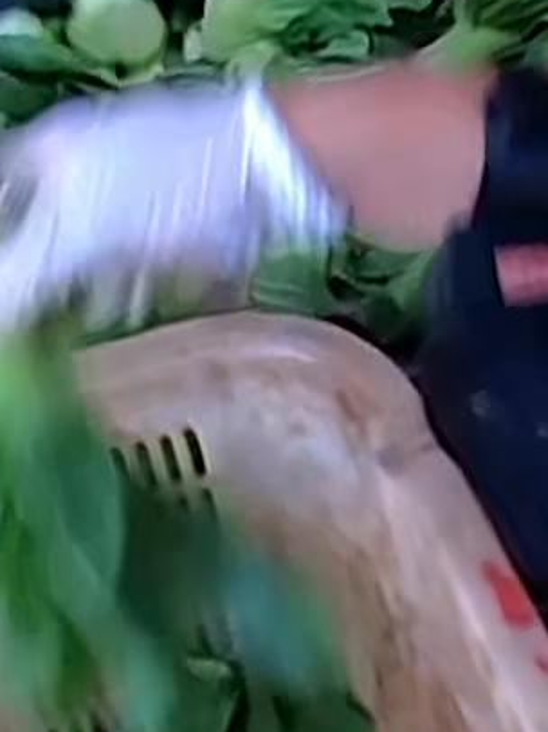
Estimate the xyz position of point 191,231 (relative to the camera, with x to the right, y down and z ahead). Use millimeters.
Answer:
(-26, -43, 412)

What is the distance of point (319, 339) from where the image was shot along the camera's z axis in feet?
1.82

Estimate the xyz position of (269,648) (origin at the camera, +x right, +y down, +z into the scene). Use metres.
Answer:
(-0.001, 0.144, 0.696)

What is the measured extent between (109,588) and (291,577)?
298 millimetres

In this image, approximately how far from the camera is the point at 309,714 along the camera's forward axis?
27.59 inches

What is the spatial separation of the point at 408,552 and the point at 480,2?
45.8 cm

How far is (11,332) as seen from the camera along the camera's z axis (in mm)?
396

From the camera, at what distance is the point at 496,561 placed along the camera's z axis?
0.49 metres

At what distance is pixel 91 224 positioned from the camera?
0.41 meters

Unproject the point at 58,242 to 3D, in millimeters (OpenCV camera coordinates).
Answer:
(-67, -39, 411)

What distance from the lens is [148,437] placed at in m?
0.59

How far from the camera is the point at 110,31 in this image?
93.9 centimetres

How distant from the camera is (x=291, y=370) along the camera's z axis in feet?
1.84

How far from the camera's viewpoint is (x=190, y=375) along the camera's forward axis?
1.885 feet

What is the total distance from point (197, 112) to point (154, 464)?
8.97 inches

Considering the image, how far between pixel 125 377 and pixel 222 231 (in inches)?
6.48
